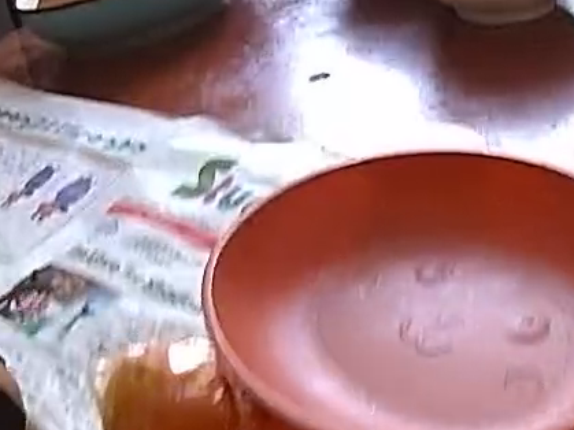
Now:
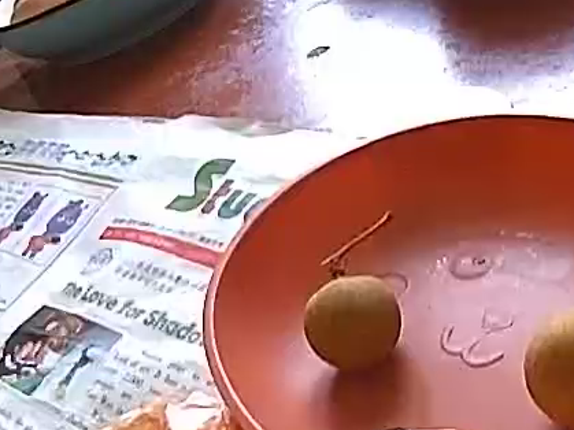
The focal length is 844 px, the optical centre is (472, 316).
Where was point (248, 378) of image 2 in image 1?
[238, 341]
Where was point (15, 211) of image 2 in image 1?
[27, 179]
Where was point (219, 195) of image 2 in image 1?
[220, 189]
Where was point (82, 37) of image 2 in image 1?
[102, 30]
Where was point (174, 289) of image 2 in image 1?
[172, 263]
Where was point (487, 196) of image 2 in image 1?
[454, 217]
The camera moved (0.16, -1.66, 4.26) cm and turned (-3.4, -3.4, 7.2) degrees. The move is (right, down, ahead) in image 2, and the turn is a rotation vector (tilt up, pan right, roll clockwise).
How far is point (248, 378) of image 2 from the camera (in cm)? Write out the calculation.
Match in image 1: (238, 341)
Lens distortion: too large to triangulate
Estimated depth ≈ 21.7 cm
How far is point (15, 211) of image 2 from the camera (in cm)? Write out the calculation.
Match in image 1: (27, 179)
Lens distortion: too large to triangulate
Estimated depth ≈ 36.6 cm
